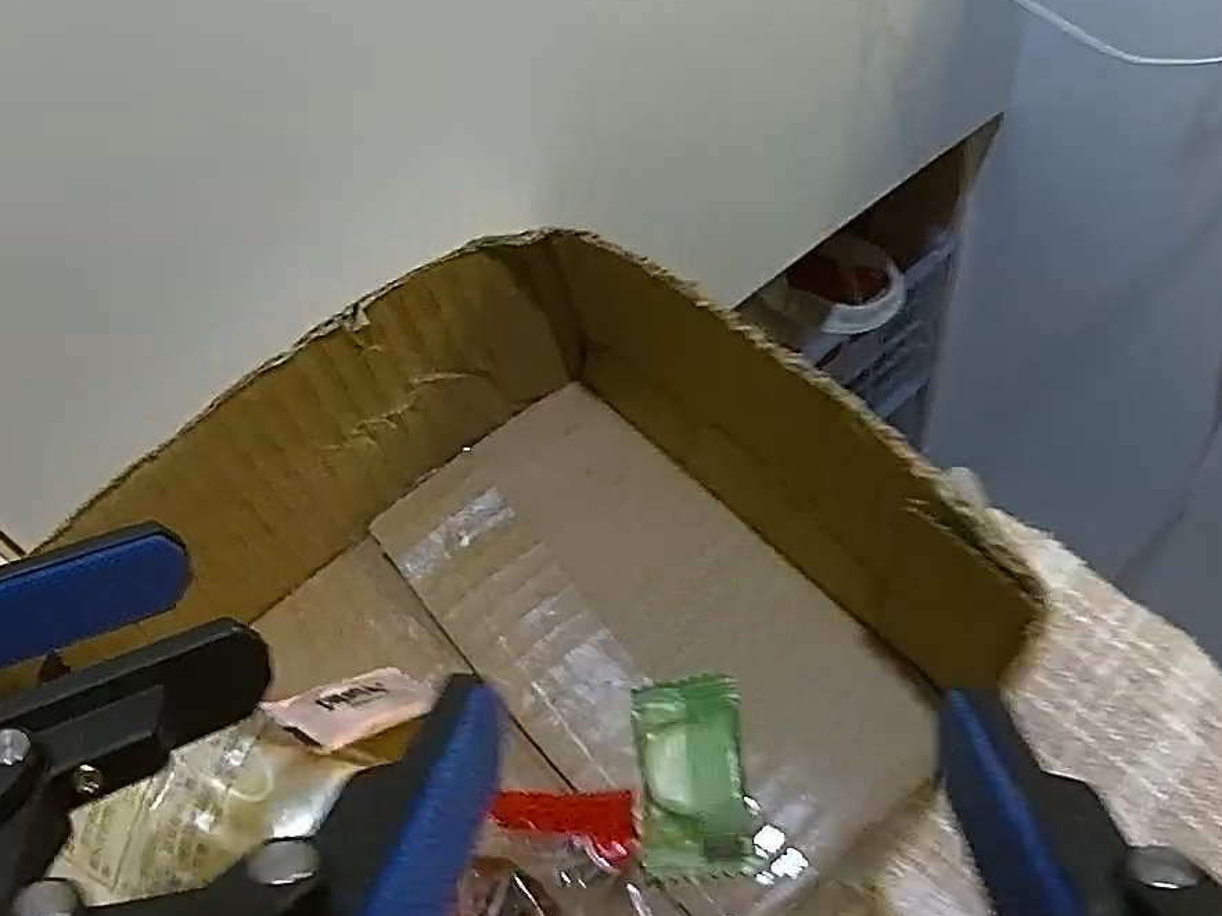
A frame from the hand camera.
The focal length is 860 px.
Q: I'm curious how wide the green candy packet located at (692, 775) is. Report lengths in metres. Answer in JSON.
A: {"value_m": 0.022}
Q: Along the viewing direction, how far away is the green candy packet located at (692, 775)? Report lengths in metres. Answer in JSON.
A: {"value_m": 0.178}
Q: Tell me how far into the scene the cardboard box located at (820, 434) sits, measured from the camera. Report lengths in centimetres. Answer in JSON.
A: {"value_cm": 17.8}
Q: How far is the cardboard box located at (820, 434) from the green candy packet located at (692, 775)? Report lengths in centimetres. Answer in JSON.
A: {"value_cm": 7.8}
